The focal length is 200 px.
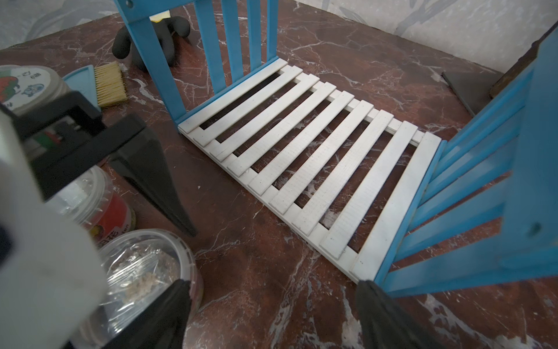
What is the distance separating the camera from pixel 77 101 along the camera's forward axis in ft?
0.288

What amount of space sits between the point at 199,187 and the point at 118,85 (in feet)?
0.772

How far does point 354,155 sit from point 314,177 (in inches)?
2.42

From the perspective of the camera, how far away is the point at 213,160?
0.824 ft

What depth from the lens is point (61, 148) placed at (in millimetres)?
83

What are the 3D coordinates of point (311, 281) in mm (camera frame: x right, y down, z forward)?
(36, 91, 182)

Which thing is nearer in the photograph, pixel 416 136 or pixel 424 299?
pixel 424 299

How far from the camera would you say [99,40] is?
1.328 ft

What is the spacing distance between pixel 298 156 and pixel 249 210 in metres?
0.085

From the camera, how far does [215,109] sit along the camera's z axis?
10.77 inches

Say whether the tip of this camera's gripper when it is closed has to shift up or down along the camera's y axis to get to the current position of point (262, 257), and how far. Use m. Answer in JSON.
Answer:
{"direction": "down", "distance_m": 0.024}

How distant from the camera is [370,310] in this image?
83mm

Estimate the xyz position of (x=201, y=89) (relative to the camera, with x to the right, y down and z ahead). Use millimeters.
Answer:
(-119, -134, 326)

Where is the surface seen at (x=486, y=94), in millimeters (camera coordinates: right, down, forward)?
(361, -129, 330)

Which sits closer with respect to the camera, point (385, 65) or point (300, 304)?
point (300, 304)

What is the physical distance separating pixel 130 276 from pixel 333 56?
441mm

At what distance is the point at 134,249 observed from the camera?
13.3cm

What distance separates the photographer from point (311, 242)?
188mm

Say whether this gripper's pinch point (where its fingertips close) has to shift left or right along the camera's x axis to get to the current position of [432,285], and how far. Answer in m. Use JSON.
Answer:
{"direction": "right", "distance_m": 0.088}

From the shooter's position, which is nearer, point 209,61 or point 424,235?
point 424,235

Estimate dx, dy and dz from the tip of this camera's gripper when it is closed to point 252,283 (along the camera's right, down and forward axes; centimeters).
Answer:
(-1.9, 4.1, 8.5)

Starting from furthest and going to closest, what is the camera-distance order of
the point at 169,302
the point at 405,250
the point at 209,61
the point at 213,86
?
the point at 213,86 → the point at 209,61 → the point at 405,250 → the point at 169,302

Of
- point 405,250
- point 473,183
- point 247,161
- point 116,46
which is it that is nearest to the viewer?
point 473,183

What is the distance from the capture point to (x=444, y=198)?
159mm

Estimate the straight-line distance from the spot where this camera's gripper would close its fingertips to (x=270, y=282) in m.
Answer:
0.095

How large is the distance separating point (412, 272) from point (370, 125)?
0.186m

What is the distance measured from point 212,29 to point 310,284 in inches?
10.96
